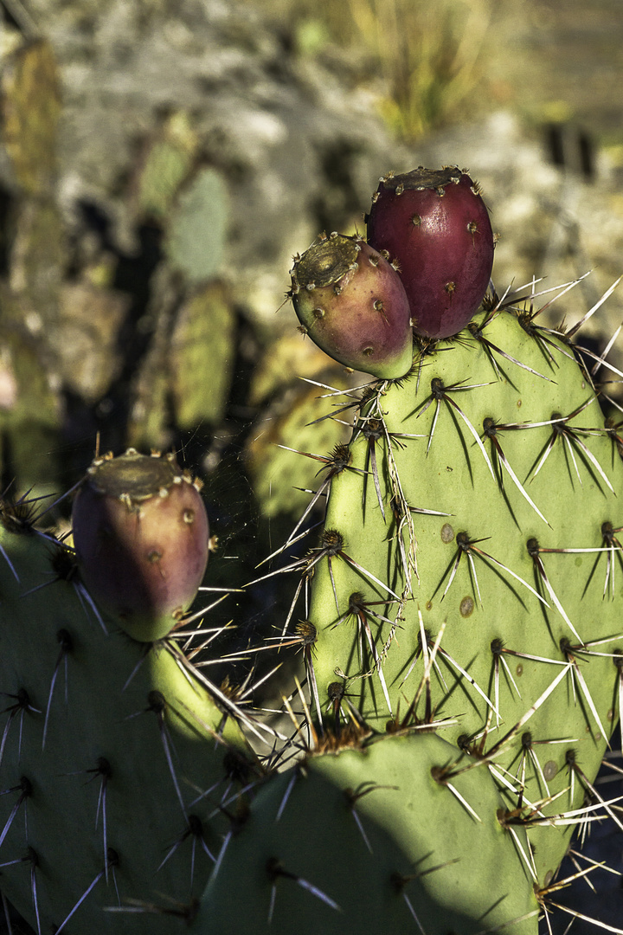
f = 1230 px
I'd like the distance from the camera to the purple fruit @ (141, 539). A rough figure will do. 37 cm
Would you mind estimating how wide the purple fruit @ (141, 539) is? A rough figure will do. 4 cm
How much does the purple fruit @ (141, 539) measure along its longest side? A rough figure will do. 6 cm
